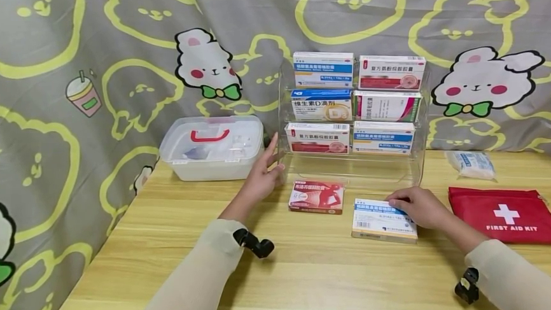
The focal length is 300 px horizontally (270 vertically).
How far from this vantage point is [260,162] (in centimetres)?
62.4

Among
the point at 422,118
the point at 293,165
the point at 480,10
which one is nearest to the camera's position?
the point at 480,10

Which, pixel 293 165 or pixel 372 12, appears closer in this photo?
pixel 372 12

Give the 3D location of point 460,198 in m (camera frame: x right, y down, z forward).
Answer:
(0.386, 0.103, 0.581)

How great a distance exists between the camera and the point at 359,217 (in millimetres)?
584

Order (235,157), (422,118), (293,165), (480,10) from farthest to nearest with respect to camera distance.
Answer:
(293,165)
(235,157)
(422,118)
(480,10)

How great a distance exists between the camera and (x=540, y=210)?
0.53 m

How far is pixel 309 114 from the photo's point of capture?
633 millimetres

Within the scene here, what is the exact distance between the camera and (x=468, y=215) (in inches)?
21.68

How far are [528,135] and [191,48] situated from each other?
2.609 feet

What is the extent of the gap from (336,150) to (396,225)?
8.19 inches

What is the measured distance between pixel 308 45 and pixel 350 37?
0.296ft

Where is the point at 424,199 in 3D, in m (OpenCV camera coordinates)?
(0.269, 0.091, 0.512)

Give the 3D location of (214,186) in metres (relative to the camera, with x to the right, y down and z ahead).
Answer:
(-0.139, 0.079, 0.743)

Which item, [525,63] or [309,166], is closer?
[525,63]

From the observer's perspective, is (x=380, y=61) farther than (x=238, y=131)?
No

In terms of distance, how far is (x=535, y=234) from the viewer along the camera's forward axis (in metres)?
0.50

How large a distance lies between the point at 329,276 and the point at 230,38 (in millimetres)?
521

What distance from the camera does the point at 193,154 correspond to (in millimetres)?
759

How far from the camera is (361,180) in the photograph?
2.228 feet

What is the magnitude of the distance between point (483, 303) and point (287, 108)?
0.55 m

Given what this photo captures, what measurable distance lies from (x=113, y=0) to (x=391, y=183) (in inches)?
26.94

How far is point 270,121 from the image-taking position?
744 mm
